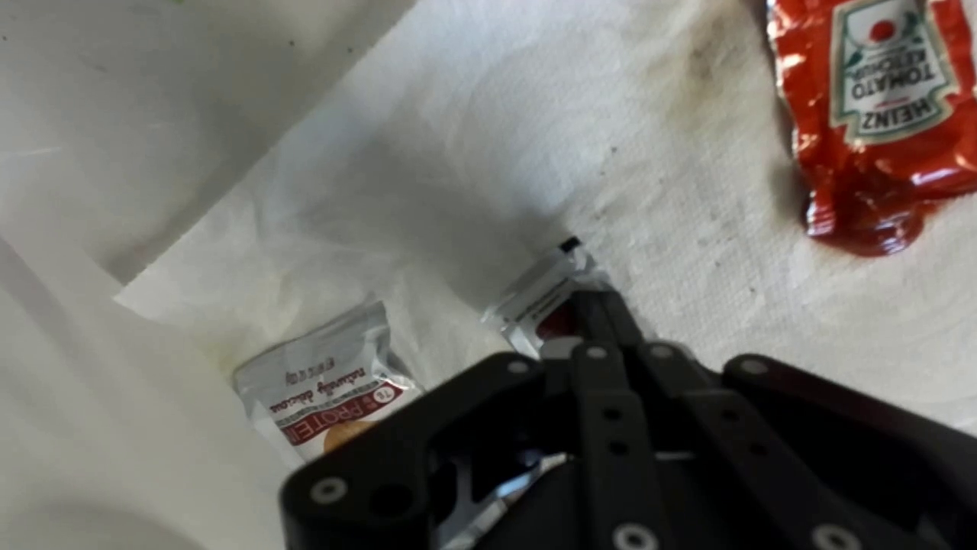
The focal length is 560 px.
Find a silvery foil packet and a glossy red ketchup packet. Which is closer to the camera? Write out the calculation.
Silvery foil packet: at (325, 381), depth: about 18.6 cm
Glossy red ketchup packet: at (885, 92), depth: about 13.3 cm
Comparison: 13.3 < 18.6
Answer: glossy red ketchup packet
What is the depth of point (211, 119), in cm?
16.9
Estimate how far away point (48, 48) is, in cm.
17.0
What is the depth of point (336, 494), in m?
0.08
